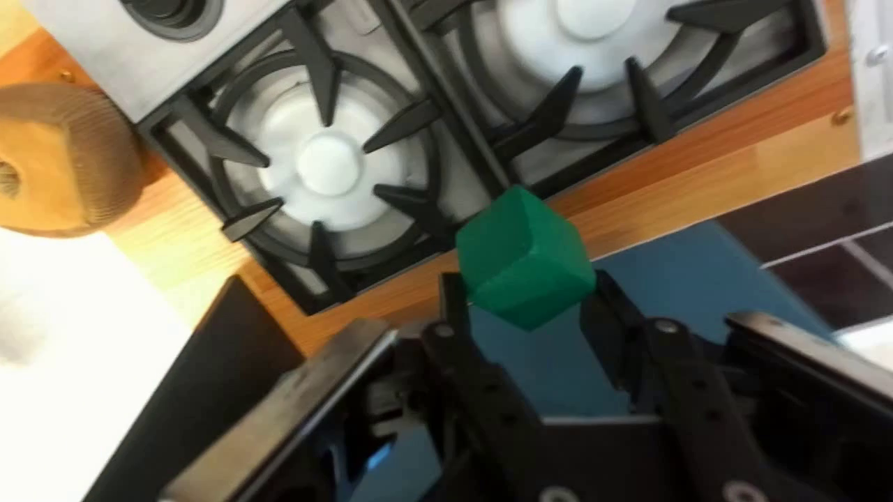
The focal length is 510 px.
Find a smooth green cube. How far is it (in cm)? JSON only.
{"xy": [527, 259], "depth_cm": 13.8}
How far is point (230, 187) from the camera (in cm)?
26.1
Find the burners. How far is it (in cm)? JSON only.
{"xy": [329, 164], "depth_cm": 24.9}
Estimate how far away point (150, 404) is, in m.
0.25
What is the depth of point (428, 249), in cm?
26.5
